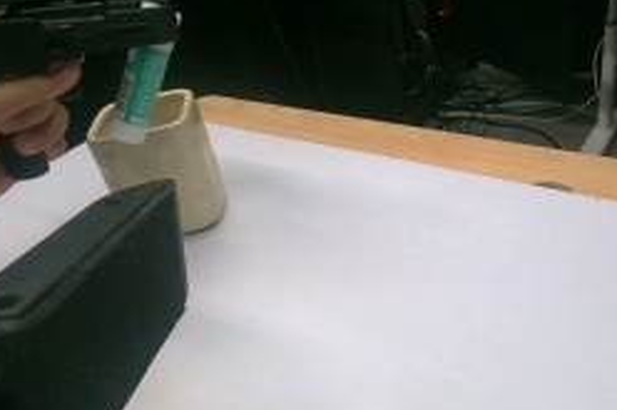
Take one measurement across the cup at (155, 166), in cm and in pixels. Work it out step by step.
Real size ~ 8.7 cm
Edges: (106, 183), (210, 149)
Size in the image = sqrt((210 - 106)**2 + (183 - 149)**2) = 109 px
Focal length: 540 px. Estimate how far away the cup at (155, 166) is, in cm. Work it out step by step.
Distance from the camera = focal length * real size / size in the image = 540 * 8.7 / 109 = 43.1 cm
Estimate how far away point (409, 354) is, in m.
0.338
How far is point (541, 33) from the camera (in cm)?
183.7
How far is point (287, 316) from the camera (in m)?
0.380
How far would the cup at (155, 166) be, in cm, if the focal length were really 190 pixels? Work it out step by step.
Distance from the camera = focal length * real size / size in the image = 190 * 8.7 / 109 = 15.2 cm
